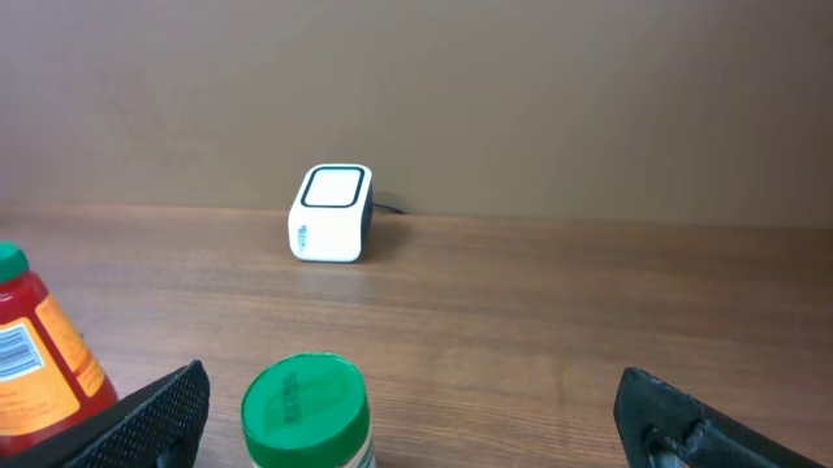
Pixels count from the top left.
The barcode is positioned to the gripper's left.
